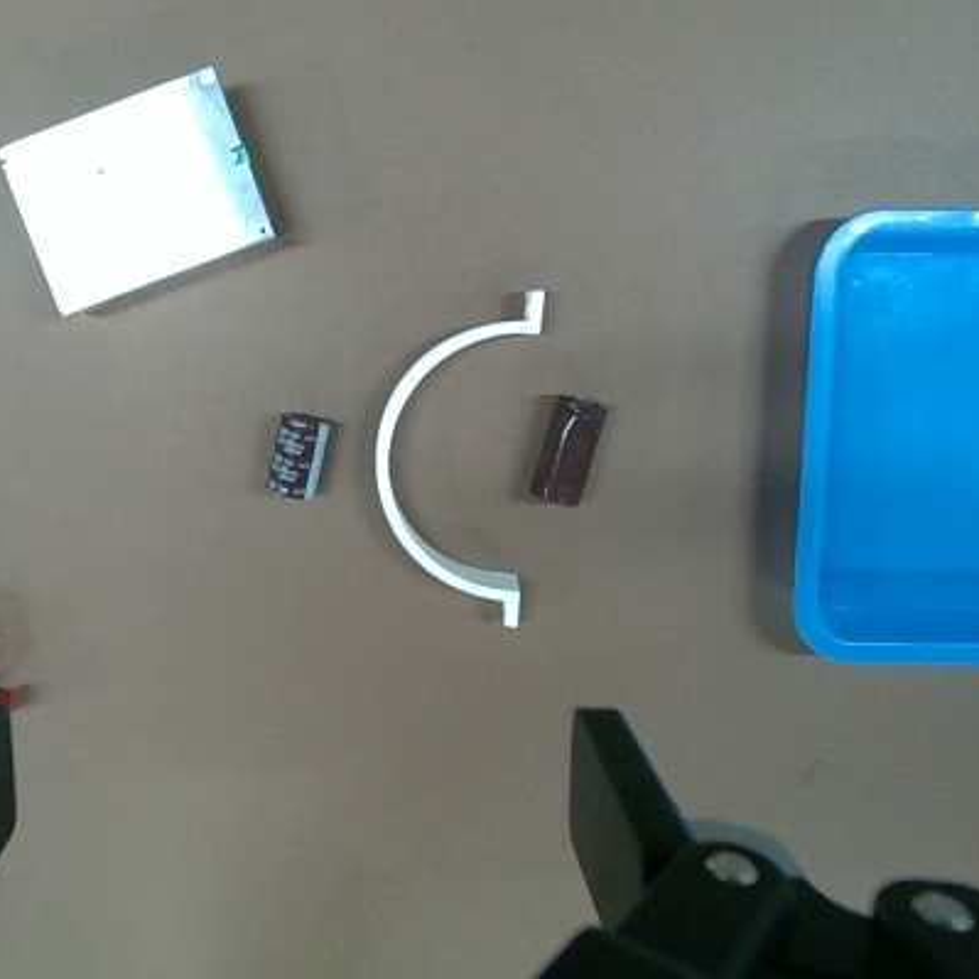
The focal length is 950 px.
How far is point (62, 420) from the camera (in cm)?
58.5
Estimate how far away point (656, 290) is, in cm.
56.4
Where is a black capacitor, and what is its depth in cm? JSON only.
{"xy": [298, 455], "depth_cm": 55.5}
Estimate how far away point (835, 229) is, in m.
0.555
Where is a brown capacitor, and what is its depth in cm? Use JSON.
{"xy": [568, 450], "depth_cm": 55.1}
